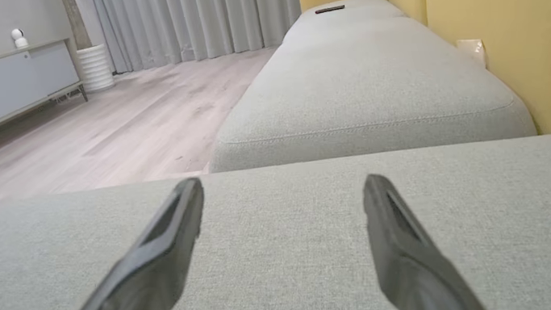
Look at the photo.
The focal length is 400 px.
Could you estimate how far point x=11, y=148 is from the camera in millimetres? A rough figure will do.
2301 millimeters, roughly.
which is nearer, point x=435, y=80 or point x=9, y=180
Pretty sure it's point x=435, y=80.
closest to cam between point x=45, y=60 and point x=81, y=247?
Point x=81, y=247 is closer to the camera.
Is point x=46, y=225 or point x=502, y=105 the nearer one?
Point x=46, y=225 is the nearer one.
